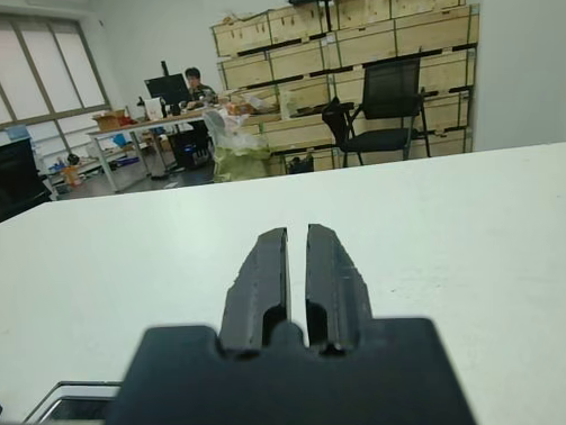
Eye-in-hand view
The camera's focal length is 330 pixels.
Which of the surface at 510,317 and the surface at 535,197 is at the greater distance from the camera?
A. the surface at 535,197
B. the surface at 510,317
A
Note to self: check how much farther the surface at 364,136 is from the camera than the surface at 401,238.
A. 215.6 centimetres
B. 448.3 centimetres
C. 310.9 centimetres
A
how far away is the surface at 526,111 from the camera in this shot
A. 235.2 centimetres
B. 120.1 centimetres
A
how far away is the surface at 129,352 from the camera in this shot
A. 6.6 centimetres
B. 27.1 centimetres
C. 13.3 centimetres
B
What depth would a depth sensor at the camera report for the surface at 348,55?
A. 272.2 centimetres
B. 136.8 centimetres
A
